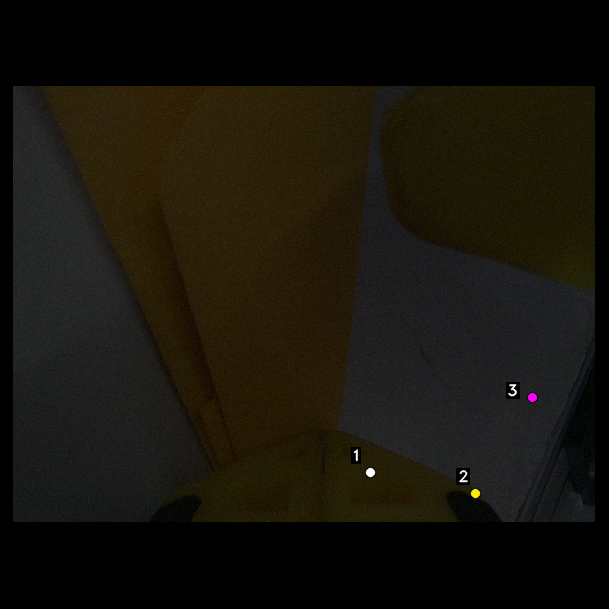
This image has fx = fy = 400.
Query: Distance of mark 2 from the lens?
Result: ~2.5 in
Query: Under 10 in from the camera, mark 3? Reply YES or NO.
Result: YES
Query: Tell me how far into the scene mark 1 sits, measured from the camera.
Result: ~2.8 in
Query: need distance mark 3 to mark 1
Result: ~6.2 in
